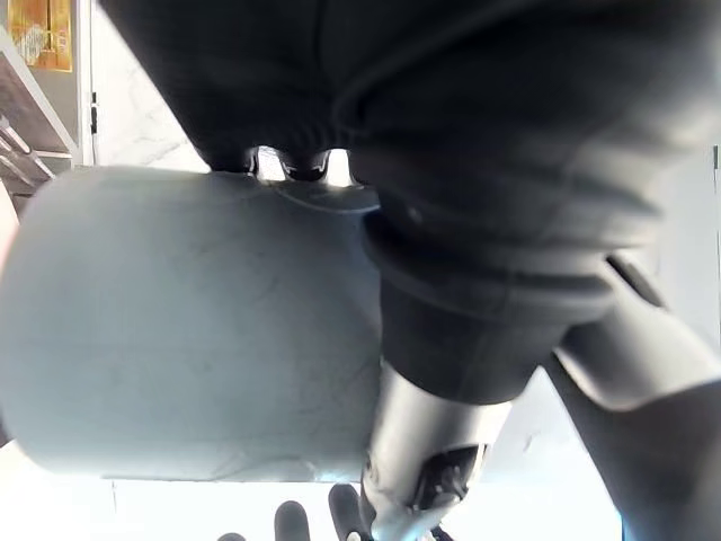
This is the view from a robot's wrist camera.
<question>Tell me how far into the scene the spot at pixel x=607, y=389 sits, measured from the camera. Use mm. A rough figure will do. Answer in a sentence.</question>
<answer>The scene depth at the spot at pixel x=607, y=389 is 70 millimeters.</answer>
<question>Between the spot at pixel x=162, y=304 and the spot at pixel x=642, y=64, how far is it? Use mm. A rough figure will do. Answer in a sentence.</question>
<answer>The distance separating the spot at pixel x=642, y=64 and the spot at pixel x=162, y=304 is roughly 99 millimeters.</answer>
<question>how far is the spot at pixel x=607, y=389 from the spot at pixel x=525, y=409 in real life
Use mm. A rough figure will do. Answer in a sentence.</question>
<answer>From the spot at pixel x=525, y=409 to the spot at pixel x=607, y=389 it is 31 millimeters.</answer>
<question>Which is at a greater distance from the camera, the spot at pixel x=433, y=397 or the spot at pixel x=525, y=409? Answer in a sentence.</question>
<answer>Of the spot at pixel x=433, y=397 and the spot at pixel x=525, y=409, the one farther from the camera is the spot at pixel x=525, y=409.</answer>
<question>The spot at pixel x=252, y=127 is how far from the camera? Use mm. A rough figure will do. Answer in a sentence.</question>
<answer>The spot at pixel x=252, y=127 sits 74 millimeters from the camera.</answer>
